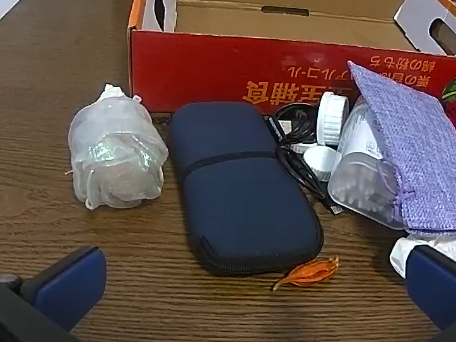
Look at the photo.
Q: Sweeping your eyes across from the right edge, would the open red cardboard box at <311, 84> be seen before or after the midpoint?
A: Before.
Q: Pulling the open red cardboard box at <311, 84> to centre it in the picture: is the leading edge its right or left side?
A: Left.
